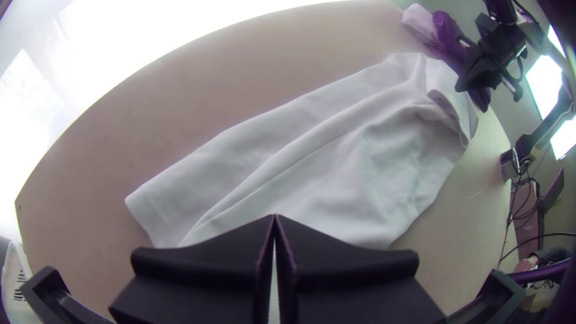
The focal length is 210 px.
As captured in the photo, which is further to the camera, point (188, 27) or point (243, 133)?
point (188, 27)

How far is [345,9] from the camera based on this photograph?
37.6 cm

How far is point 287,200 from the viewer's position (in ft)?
0.62

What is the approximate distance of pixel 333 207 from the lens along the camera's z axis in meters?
0.18

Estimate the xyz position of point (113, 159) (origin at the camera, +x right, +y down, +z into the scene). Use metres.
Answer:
(-0.185, -0.008, 0.187)

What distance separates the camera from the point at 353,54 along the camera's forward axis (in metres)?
0.30

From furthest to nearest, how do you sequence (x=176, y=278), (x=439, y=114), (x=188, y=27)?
1. (x=188, y=27)
2. (x=439, y=114)
3. (x=176, y=278)

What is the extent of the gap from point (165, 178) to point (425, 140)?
339 mm

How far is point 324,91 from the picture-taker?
0.850 feet

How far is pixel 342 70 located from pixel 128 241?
0.36 metres

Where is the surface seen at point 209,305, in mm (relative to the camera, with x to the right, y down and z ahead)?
(-13, 29, 35)

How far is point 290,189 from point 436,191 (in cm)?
22.7

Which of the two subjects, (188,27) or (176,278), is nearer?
(176,278)

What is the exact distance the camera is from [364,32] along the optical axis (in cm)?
34.6

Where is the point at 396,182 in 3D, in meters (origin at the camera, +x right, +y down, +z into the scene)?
(0.143, 0.019, 0.211)

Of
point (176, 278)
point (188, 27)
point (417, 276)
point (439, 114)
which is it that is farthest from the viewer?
point (188, 27)

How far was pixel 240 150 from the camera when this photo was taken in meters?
0.21

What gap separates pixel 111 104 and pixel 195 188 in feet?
0.59

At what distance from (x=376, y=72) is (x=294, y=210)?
0.28m

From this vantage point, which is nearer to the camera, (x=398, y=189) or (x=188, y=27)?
(x=398, y=189)

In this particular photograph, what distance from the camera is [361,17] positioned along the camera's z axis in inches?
14.86

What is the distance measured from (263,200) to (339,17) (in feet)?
1.39

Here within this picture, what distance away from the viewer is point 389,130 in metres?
0.22
